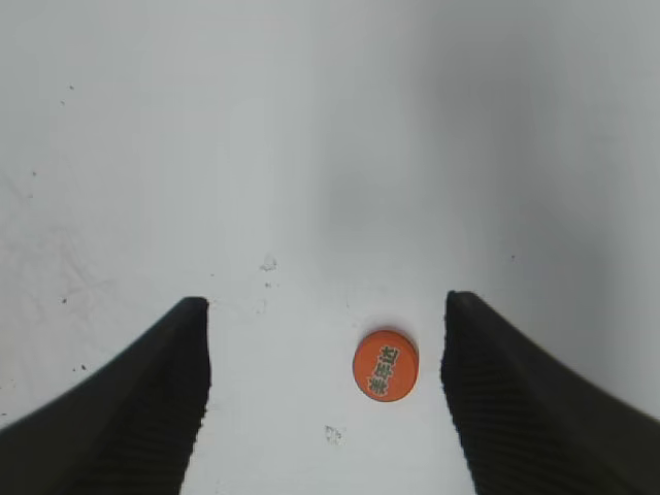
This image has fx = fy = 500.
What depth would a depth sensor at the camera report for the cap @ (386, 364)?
About 221 millimetres.

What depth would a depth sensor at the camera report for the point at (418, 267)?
About 226 millimetres.

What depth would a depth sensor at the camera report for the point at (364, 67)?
About 226 millimetres.

